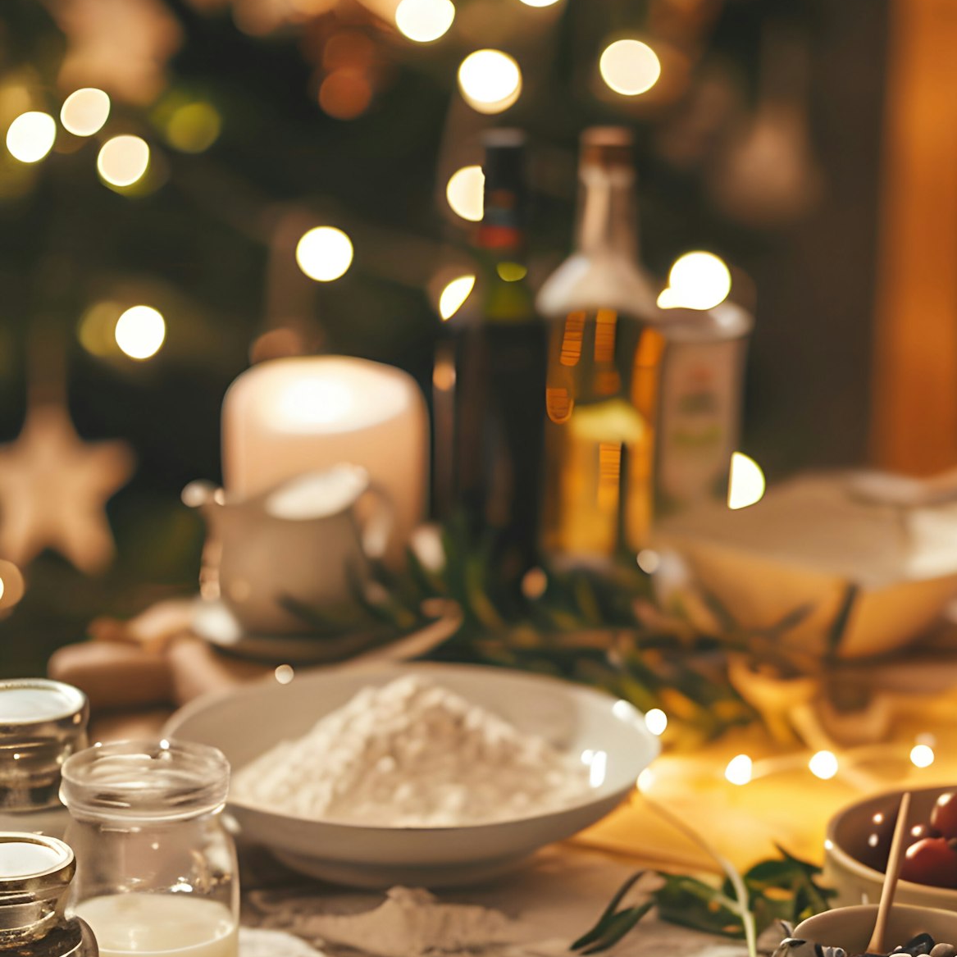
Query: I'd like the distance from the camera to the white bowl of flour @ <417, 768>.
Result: 1.822 m
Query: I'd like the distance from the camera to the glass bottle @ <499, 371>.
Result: 2.137 m
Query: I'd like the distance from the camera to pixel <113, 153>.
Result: 2.876 m
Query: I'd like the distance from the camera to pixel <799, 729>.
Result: 2.056 m
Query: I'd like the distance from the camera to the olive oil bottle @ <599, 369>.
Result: 2.173 m
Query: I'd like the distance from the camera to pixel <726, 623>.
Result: 2.120 m
